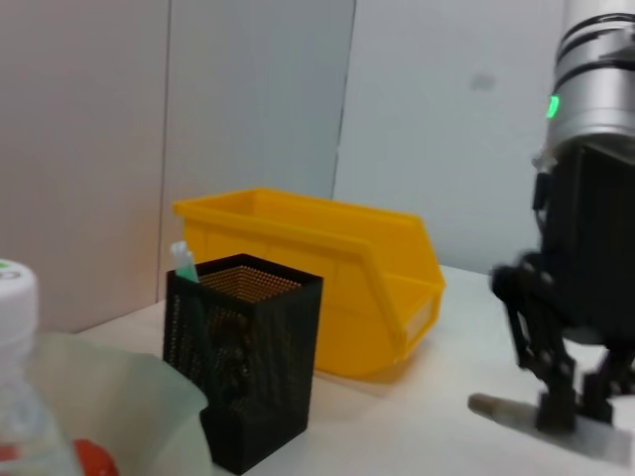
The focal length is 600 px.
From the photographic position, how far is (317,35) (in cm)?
81.7

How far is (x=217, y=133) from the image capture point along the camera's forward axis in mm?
661

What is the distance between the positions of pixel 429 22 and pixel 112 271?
0.588 m

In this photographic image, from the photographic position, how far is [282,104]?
0.769 m

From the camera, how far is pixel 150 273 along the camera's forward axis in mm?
607

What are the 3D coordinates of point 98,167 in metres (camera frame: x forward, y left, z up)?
(0.522, 0.182, 0.063)

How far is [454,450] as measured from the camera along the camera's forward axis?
0.417m

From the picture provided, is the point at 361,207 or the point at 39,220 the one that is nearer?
the point at 39,220

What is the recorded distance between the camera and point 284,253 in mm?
492

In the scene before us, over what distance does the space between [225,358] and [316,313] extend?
0.068 m

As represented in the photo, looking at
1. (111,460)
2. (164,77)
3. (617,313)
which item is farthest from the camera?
(164,77)

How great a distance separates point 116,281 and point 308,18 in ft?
1.414

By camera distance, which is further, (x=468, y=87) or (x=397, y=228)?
(x=468, y=87)

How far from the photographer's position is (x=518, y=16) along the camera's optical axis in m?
0.847

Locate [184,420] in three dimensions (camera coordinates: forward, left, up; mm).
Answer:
(317, 66, -94)

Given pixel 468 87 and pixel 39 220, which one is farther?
pixel 468 87

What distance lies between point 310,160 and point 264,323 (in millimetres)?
549

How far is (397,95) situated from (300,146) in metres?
0.186

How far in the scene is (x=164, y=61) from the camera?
567mm

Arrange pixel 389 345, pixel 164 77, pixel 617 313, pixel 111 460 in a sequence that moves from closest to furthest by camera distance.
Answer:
pixel 617 313 → pixel 111 460 → pixel 389 345 → pixel 164 77

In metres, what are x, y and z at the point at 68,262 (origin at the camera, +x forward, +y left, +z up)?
(0.514, 0.204, -0.018)

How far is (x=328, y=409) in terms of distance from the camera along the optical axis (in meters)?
0.452

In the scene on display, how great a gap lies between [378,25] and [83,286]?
59.3 centimetres
